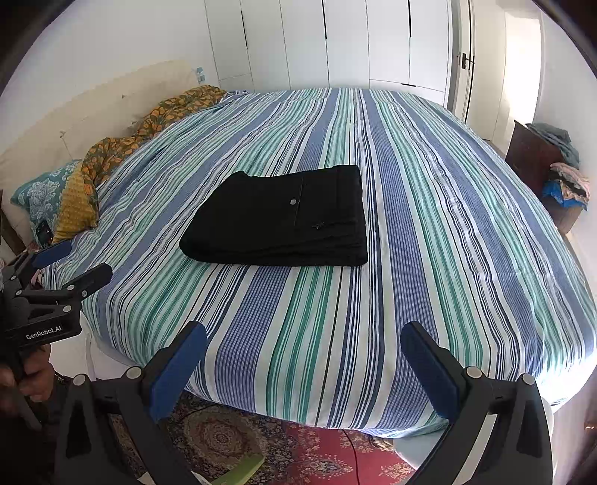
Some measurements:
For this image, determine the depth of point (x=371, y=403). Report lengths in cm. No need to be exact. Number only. 20
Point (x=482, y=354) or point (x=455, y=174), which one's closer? point (x=482, y=354)
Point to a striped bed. (x=429, y=232)
